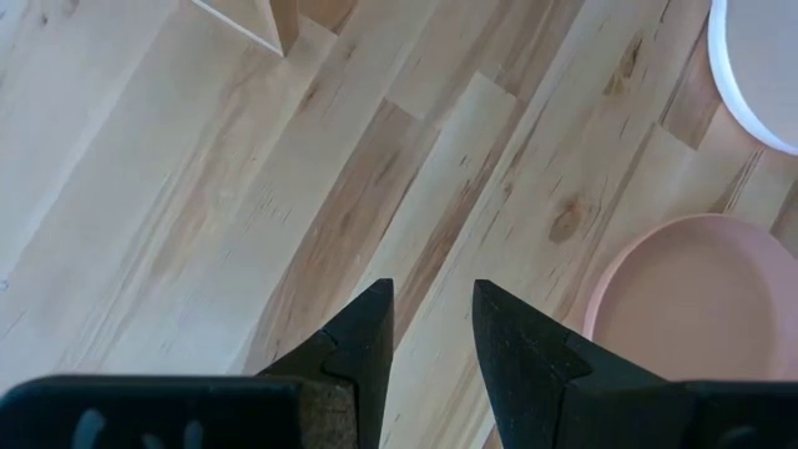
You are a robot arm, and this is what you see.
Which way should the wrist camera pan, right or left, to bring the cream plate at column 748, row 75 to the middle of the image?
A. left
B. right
B

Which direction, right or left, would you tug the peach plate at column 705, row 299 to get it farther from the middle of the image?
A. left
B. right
B

